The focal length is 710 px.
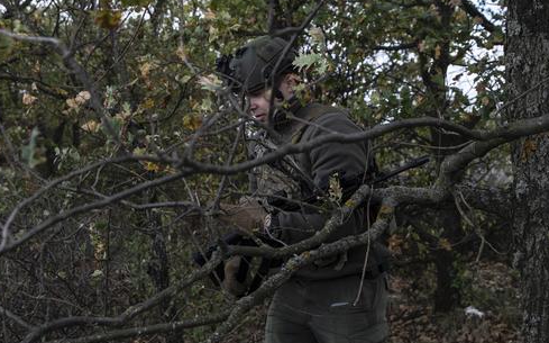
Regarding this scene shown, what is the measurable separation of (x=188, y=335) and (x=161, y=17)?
7.91 ft

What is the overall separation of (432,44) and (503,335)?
362cm

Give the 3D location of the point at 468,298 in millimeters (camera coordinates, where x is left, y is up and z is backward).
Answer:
(-2121, -1387, -7822)

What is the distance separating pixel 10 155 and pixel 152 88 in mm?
1877

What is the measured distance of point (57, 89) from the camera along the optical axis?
5.18 metres

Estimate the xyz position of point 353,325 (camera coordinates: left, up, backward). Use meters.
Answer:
(-0.36, -0.70, -3.26)

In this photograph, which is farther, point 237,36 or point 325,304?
point 237,36

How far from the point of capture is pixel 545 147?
10.0 ft

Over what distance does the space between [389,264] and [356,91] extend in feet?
7.28

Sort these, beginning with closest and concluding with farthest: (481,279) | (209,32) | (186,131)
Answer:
(186,131) → (209,32) → (481,279)

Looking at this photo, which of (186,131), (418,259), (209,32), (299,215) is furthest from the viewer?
(418,259)

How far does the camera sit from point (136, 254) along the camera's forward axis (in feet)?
15.8

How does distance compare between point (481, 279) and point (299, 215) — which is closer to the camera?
point (299, 215)

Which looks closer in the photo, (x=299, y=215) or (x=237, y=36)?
(x=299, y=215)

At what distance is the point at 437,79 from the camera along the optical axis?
5.23 metres

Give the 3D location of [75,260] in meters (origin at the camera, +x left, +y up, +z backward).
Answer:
(1.17, -0.52, -4.17)

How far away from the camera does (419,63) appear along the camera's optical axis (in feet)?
17.5

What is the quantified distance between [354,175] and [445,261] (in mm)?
4558

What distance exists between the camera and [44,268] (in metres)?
3.88

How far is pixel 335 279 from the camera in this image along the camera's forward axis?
331cm

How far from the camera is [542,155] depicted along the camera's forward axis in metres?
3.05

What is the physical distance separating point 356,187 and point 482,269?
6749 millimetres

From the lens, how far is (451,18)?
5.15 meters
